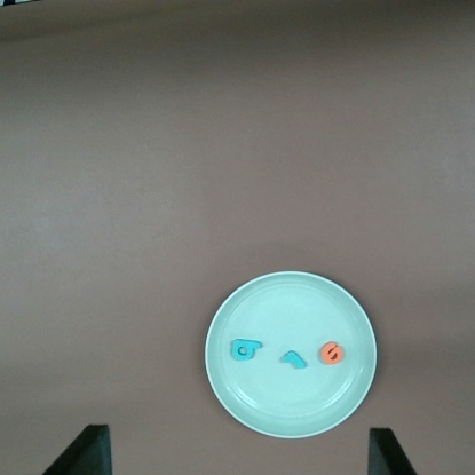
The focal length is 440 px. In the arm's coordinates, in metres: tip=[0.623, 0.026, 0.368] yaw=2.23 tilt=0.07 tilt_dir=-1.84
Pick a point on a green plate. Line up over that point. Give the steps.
Green plate: pixel (291, 289)
Spot straight below the gripper: (273, 307)
Error right in the image: about 0.021 m
Error up in the image: about 0.023 m
Image right, in the arm's axes = (cos(yaw), sin(yaw)) = (cos(2.23), sin(2.23)) = (-0.612, 0.790)
Image up, in the arm's axes = (-sin(yaw), cos(yaw)) = (-0.790, -0.612)
Move = error right * image right + error up * image up = 0.021 * (-0.612, 0.790) + 0.023 * (-0.790, -0.612) = (-0.031, 0.003) m
Target = tip + move = (0.623, 0.026) + (-0.031, 0.003) = (0.592, 0.029) m
Length of the move = sqrt((-0.031)^2 + 0.003^2) = 0.031 m
Lined up before the move (within 0.02 m)? 0.031 >= 0.02, so no
